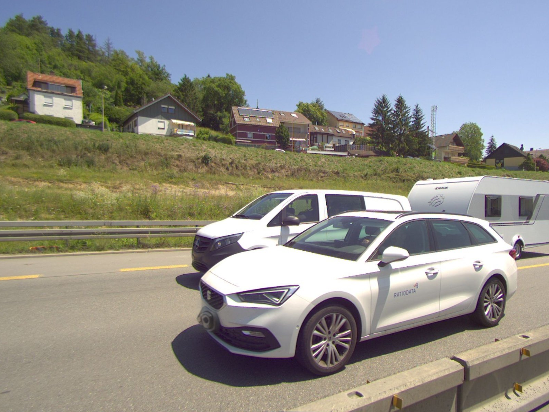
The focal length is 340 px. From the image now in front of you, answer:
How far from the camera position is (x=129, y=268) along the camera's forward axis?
7.81m

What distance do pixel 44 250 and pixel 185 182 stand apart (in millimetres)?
25861

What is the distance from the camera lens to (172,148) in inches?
1609

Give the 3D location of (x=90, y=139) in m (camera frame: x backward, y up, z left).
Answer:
(-35.37, 6.53, 18.70)

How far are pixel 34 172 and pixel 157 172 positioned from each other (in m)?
10.7

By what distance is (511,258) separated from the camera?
14.8ft

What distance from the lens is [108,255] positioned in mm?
9672

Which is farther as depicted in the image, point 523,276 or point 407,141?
point 407,141

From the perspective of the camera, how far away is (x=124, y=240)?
11654mm

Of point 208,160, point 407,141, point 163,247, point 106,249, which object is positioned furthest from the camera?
point 407,141

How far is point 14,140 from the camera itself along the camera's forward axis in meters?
31.3

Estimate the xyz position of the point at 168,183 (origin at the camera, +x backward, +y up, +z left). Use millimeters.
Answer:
(-34509, 2153, 10584)

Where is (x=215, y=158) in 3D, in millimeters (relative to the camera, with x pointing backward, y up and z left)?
(-42869, 5680, 7320)

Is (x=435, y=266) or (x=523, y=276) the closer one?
(x=435, y=266)

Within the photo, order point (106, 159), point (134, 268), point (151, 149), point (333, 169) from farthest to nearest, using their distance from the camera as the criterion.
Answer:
point (333, 169), point (151, 149), point (106, 159), point (134, 268)

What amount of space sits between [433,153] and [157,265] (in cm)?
8204

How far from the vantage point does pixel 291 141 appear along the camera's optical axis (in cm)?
6433

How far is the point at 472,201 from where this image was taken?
31.8 feet

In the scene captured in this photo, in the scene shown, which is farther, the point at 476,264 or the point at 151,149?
the point at 151,149

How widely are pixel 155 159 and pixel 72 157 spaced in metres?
7.57

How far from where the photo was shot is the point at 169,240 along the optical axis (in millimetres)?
12374

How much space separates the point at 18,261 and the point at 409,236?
362 inches

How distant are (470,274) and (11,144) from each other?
37.7 metres
